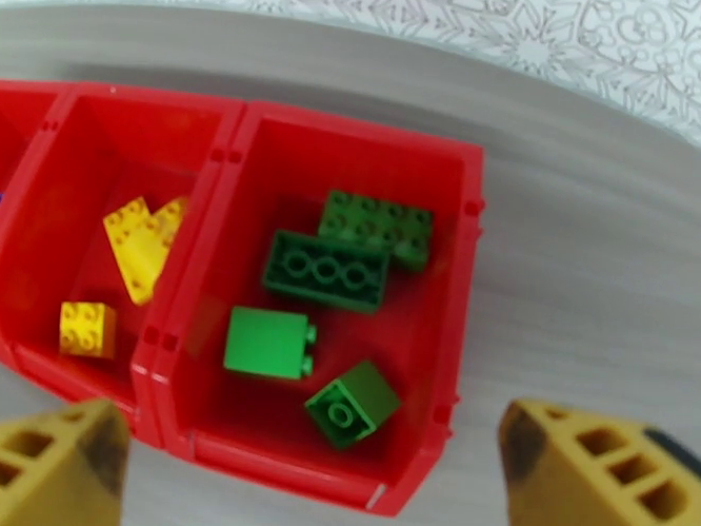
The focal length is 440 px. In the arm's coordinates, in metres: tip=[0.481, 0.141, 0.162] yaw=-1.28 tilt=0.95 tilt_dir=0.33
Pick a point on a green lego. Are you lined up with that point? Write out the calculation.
Green lego: pixel (349, 409)
Spot straight below the gripper: (341, 425)
Error right in the image: about 0.005 m
Error up in the image: about 0.009 m
Image right, in the arm's axes = (cos(yaw), sin(yaw)) = (cos(-1.28), sin(-1.28)) = (0.287, -0.958)
Image up, in the arm's axes = (-sin(yaw), cos(yaw)) = (0.958, 0.287)
Move = error right * image right + error up * image up = 0.005 * (0.287, -0.958) + 0.009 * (0.958, 0.287) = (0.010, -0.002) m
Goal = tip + move = (0.481, 0.141) + (0.010, -0.002) = (0.491, 0.139) m
Distance to move = sqrt(0.010^2 + (-0.002)^2) = 0.010 m
Lined up (within 0.02 m)? 0.010 < 0.02, so yes
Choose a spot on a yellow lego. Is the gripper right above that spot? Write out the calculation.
Yellow lego: pixel (86, 323)
Spot straight below the gripper: (341, 425)
Error right in the image: about -0.149 m
Error up in the image: about 0.050 m
Image right, in the arm's axes = (cos(yaw), sin(yaw)) = (cos(-1.28), sin(-1.28)) = (0.287, -0.958)
Image up, in the arm's axes = (-sin(yaw), cos(yaw)) = (0.958, 0.287)
Move = error right * image right + error up * image up = -0.149 * (0.287, -0.958) + 0.050 * (0.958, 0.287) = (0.005, 0.157) m
Goal = tip + move = (0.481, 0.141) + (0.005, 0.157) = (0.486, 0.298) m
Distance to move = sqrt(0.005^2 + 0.157^2) = 0.157 m
Lined up (within 0.02 m)? 0.157 >= 0.02, so no
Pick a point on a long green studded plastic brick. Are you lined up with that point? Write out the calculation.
Long green studded plastic brick: pixel (399, 229)
Spot straight below the gripper: (341, 425)
Error right in the image: about 0.034 m
Error up in the image: about 0.105 m
Image right, in the arm's axes = (cos(yaw), sin(yaw)) = (cos(-1.28), sin(-1.28)) = (0.287, -0.958)
Image up, in the arm's axes = (-sin(yaw), cos(yaw)) = (0.958, 0.287)
Move = error right * image right + error up * image up = 0.034 * (0.287, -0.958) + 0.105 * (0.958, 0.287) = (0.110, -0.002) m
Goal = tip + move = (0.481, 0.141) + (0.110, -0.002) = (0.591, 0.139) m
Distance to move = sqrt(0.110^2 + (-0.002)^2) = 0.110 m
Lined up (within 0.02 m)? 0.110 >= 0.02, so no
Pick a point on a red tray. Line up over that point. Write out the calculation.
Red tray: pixel (68, 152)
Spot straight below the gripper: (341, 425)
Error right in the image: about -0.160 m
Error up in the image: about 0.144 m
Image right, in the arm's axes = (cos(yaw), sin(yaw)) = (cos(-1.28), sin(-1.28)) = (0.287, -0.958)
Image up, in the arm's axes = (-sin(yaw), cos(yaw)) = (0.958, 0.287)
Move = error right * image right + error up * image up = -0.160 * (0.287, -0.958) + 0.144 * (0.958, 0.287) = (0.092, 0.195) m
Goal = tip + move = (0.481, 0.141) + (0.092, 0.195) = (0.573, 0.336) m
Distance to move = sqrt(0.092^2 + 0.195^2) = 0.216 m
Lined up before moving (within 0.02 m)? 0.216 >= 0.02, so no
